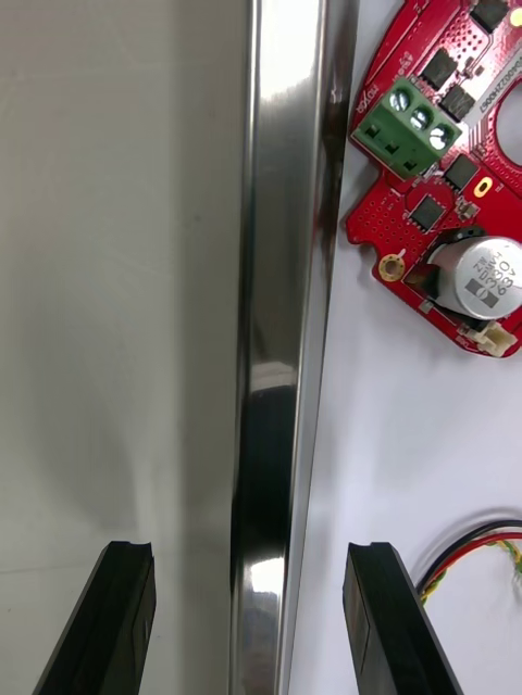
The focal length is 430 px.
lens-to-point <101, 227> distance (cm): 9.0
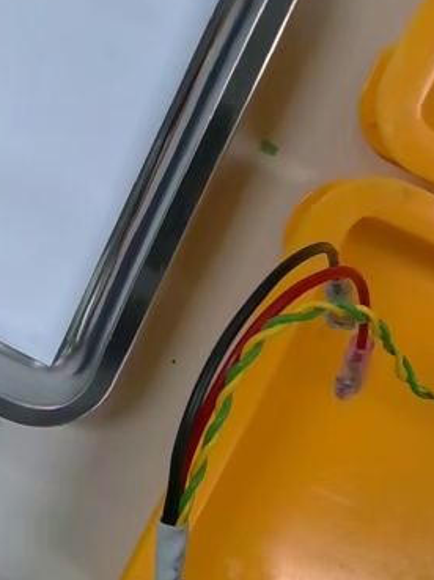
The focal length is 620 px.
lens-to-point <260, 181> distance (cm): 28.6
